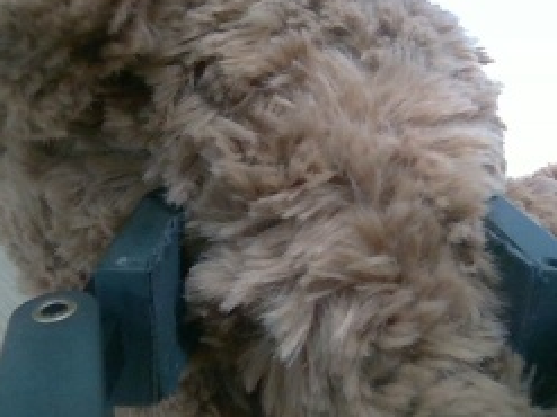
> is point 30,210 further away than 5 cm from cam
yep
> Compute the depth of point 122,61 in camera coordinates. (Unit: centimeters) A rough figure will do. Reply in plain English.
8 cm.
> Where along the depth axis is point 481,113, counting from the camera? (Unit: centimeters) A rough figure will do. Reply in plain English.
Around 9 cm.
